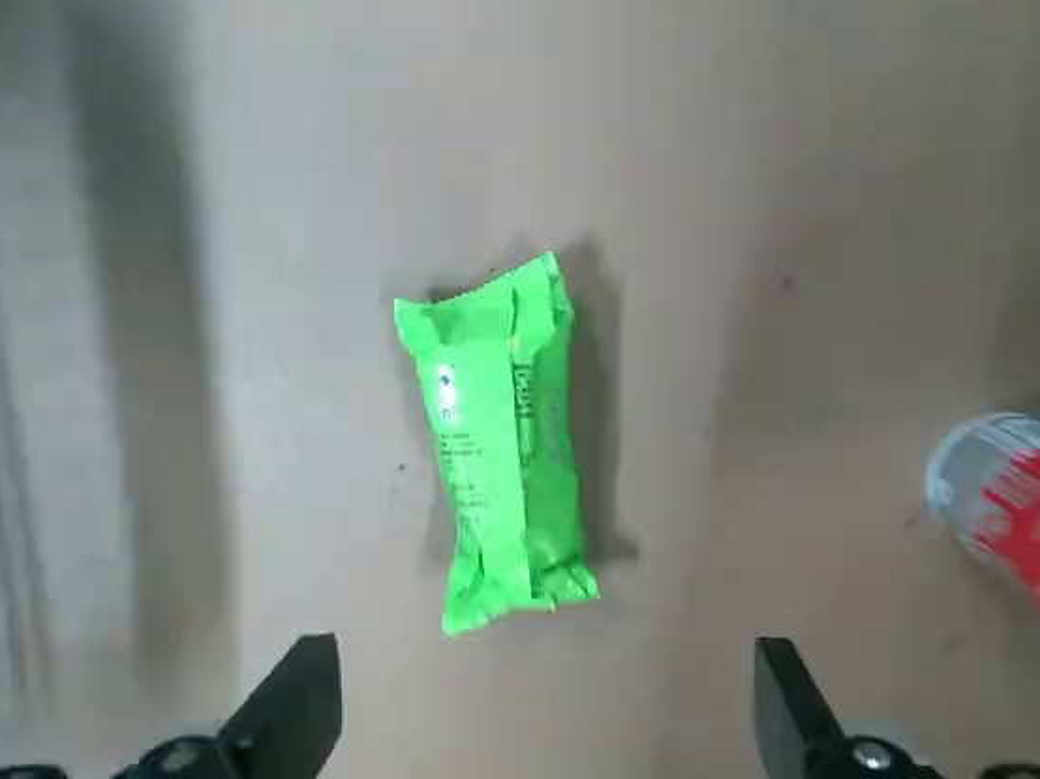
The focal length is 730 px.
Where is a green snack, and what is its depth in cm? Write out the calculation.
Pixel: (487, 350)
Endpoints: (479, 287), (530, 606)
Size in the image = √((530 − 479)² + (606 − 287)²) = 323 px
Physical size ≈ 11.1 cm
Depth = focal length × physical size / size in the image = 730 × 11.1 / 323 = 25.1 cm
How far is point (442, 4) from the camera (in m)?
0.241
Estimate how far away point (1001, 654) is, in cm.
28.2
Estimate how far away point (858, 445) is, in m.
0.267
